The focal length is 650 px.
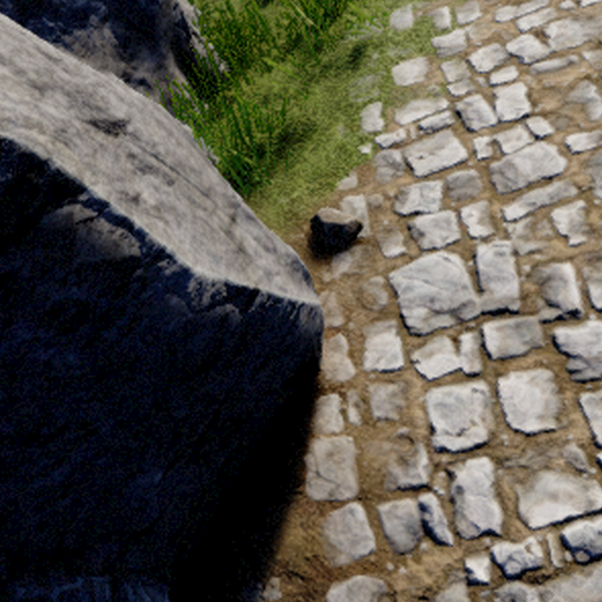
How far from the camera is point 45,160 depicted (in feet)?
6.08

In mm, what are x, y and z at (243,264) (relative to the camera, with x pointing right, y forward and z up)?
(-241, 2662, 137)

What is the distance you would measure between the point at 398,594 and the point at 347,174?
2.69 meters

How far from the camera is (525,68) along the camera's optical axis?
459cm

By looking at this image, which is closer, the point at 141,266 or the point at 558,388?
the point at 141,266

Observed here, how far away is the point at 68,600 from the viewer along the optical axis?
225 centimetres

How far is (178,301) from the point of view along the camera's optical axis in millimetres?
2268

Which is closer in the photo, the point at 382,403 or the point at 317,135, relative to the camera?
the point at 382,403

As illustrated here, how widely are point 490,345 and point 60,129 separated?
2.34 m

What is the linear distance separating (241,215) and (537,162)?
206 centimetres

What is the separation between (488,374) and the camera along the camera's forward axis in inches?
131

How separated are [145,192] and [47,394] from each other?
29.8 inches

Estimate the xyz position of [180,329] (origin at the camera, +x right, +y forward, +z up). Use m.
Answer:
(-0.44, 2.32, -0.11)

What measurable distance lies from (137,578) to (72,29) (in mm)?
3790

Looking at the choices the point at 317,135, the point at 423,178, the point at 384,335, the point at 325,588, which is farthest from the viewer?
the point at 317,135

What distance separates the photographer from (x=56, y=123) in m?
1.98

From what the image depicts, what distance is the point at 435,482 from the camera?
3.10 meters

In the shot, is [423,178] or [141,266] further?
[423,178]

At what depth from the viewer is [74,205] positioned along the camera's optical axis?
6.35 feet

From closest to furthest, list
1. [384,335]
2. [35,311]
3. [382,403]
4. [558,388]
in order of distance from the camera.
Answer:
[35,311]
[558,388]
[382,403]
[384,335]

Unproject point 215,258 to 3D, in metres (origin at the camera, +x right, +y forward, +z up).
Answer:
(-0.33, 2.47, 0.15)

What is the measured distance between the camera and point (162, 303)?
87.5 inches

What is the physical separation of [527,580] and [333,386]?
4.36 feet
